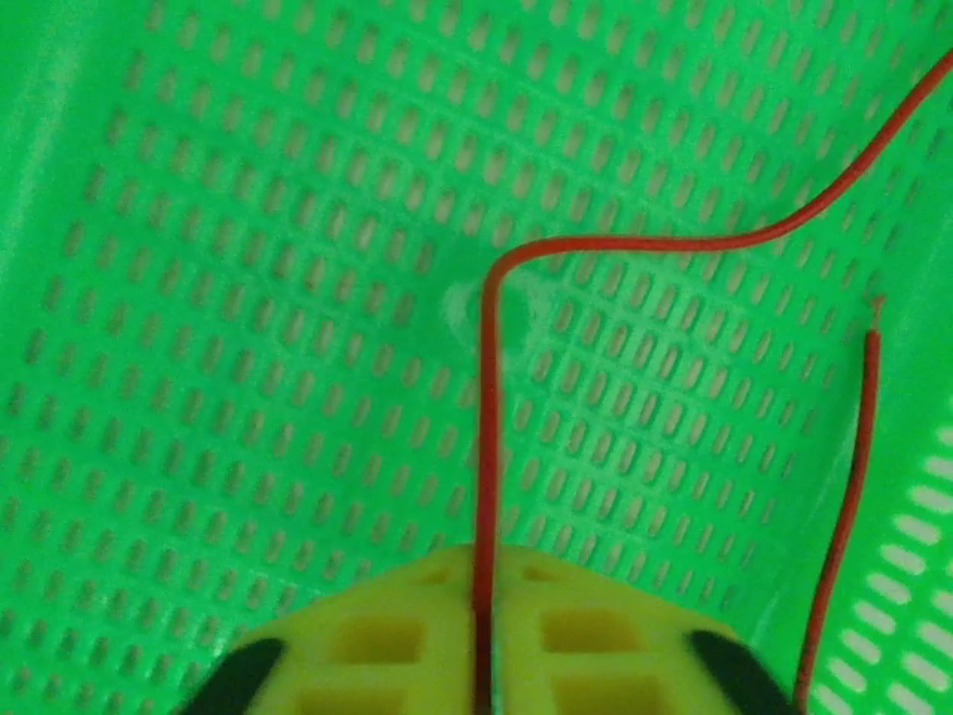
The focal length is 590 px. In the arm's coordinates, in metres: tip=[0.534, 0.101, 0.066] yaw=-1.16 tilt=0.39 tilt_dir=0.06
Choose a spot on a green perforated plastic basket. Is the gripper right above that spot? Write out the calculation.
Green perforated plastic basket: pixel (262, 197)
Going straight down, the gripper lands at: (463, 499)
Gap right in the picture ≈ -0.040 m
Gap up in the picture ≈ 0.065 m
Picture right, in the arm's axes = (cos(yaw), sin(yaw)) = (cos(-1.16), sin(-1.16)) = (0.399, -0.917)
Picture up, in the arm's axes = (-sin(yaw), cos(yaw)) = (0.917, 0.399)
Move = gap right × picture right + gap up × picture up = -0.040 × (0.399, -0.917) + 0.065 × (0.917, 0.399) = (0.044, 0.063) m
Goal = tip + move = (0.534, 0.101) + (0.044, 0.063) = (0.578, 0.164) m
Distance to move = √(0.044² + 0.063²) = 0.077 m
Lined up (within 0.02 m)? 0.077 ≥ 0.02, so no
